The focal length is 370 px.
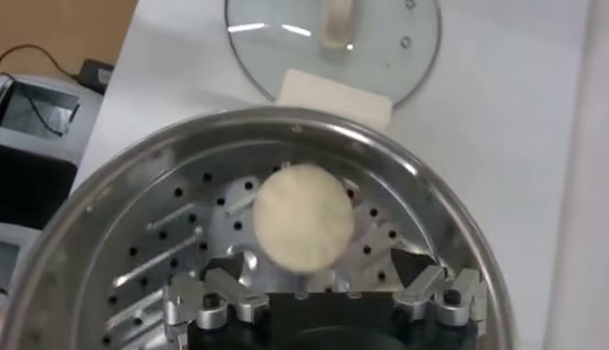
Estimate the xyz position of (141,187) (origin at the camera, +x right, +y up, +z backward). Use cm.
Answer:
(-11.9, -0.9, -26.6)

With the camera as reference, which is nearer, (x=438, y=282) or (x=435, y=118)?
(x=438, y=282)

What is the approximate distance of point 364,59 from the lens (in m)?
0.46

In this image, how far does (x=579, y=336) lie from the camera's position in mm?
409

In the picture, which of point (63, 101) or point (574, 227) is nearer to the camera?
point (574, 227)

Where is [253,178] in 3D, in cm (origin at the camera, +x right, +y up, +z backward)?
(-4.0, -0.3, -29.0)

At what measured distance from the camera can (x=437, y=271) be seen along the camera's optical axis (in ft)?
0.59

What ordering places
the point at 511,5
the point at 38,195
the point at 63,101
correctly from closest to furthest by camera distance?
the point at 511,5, the point at 38,195, the point at 63,101

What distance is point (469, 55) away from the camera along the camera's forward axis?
0.48 metres

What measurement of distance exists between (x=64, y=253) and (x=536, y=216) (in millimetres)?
502

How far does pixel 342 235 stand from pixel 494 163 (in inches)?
12.16

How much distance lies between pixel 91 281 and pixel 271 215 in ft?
0.47

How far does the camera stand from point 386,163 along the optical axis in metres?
0.24

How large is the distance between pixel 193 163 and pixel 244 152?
0.04 m

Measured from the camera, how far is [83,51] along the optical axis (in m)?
1.17

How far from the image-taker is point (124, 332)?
265mm

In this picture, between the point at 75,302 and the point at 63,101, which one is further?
the point at 63,101

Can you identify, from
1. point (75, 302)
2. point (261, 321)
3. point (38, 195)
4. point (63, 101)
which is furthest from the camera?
point (63, 101)

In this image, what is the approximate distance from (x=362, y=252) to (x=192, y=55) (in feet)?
1.08

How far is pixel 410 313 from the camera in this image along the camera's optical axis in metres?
0.15

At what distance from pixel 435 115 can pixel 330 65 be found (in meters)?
0.15

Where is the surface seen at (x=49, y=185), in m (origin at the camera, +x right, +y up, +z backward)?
(-0.596, -0.023, -0.843)

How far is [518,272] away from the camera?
44.9 centimetres
